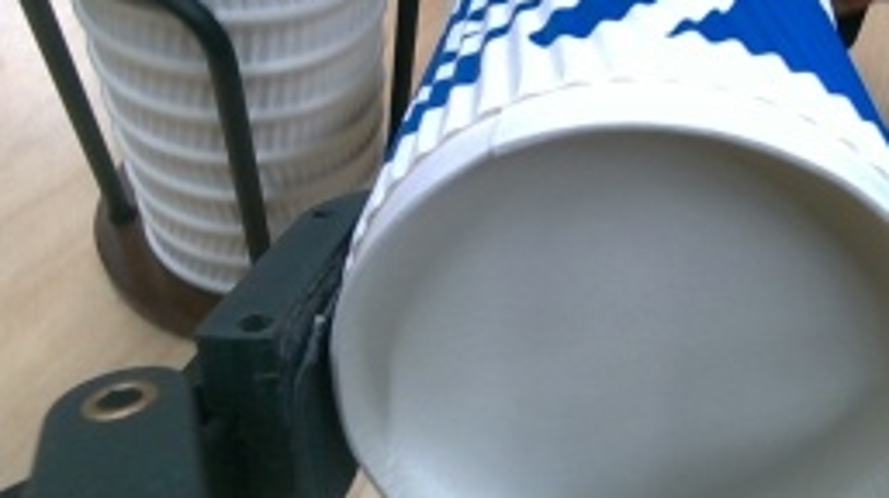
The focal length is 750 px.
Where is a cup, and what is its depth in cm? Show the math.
Location: (648, 347)
Endpoints: (338, 391), (887, 137)
Span in the image = √((887 - 338)² + (391 - 137)²) = 605 px
Actual span ≈ 5.7 cm
Depth = focal length × actual span / span in the image = 750 × 5.7 / 605 = 7.1 cm
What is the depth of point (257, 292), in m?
0.074
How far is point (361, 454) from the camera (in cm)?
7.5
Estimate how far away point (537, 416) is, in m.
0.075
